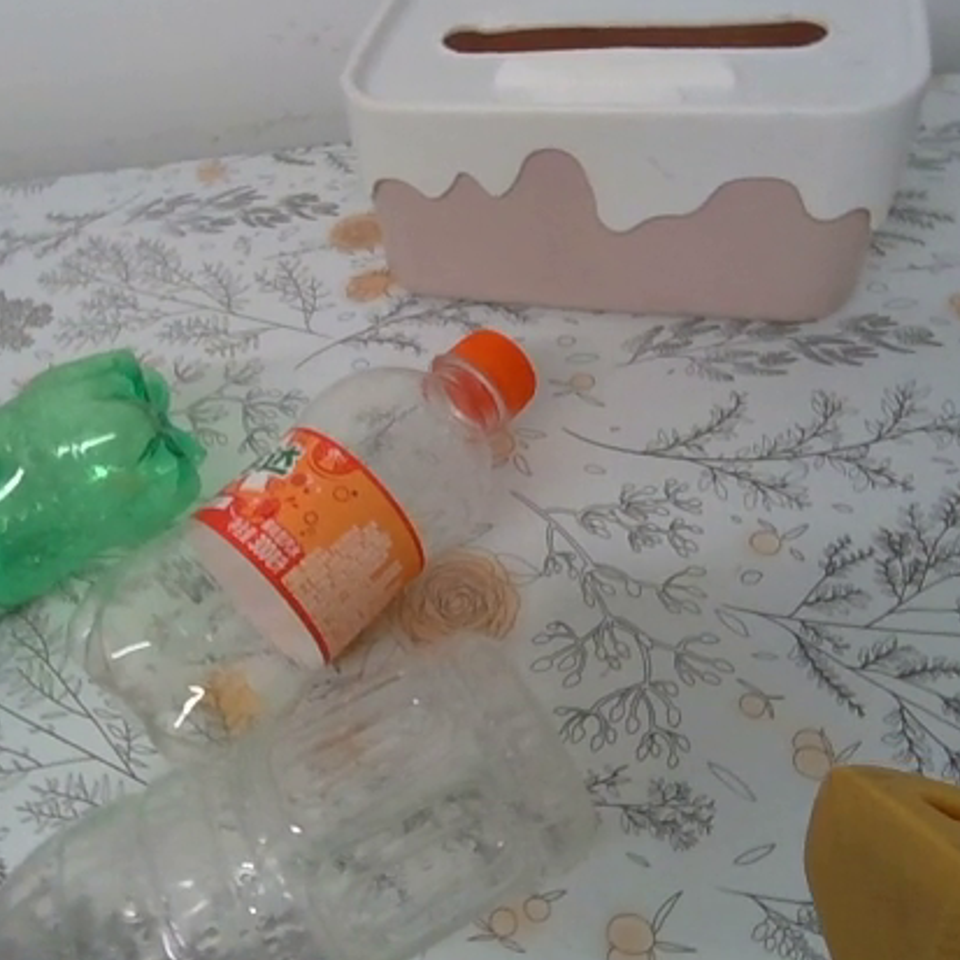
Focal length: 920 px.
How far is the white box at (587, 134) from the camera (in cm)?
29.4
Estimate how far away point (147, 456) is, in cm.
27.9
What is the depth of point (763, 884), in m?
0.220
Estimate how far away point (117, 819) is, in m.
0.197
